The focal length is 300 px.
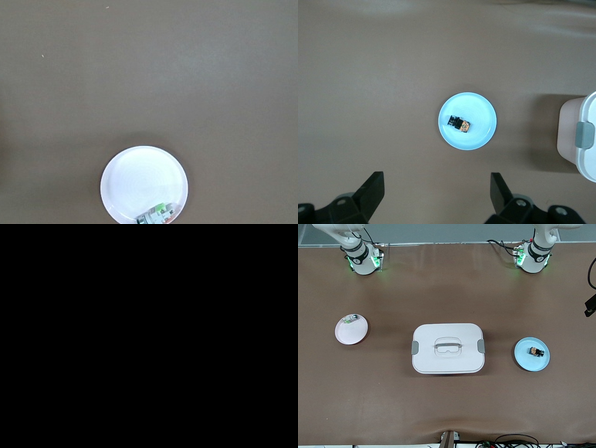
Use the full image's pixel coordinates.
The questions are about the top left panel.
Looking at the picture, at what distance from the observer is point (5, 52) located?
0.62m

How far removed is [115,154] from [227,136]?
0.24 meters

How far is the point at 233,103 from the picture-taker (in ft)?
2.06

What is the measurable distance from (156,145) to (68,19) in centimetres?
31.9

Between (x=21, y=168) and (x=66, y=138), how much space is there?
0.12m

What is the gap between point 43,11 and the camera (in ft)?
2.02

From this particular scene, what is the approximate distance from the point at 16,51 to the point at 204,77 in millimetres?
394

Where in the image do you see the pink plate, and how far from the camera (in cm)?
[140,181], 63.3 cm

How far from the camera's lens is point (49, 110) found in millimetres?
628

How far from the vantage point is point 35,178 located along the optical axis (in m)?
0.64

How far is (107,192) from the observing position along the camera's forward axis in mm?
629

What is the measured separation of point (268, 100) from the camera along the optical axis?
62.8 centimetres

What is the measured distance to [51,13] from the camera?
615 mm

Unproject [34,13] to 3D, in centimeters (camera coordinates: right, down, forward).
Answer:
(-23.6, -20.2, 61.5)

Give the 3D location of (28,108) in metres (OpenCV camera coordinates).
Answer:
(-0.257, -0.007, 0.627)
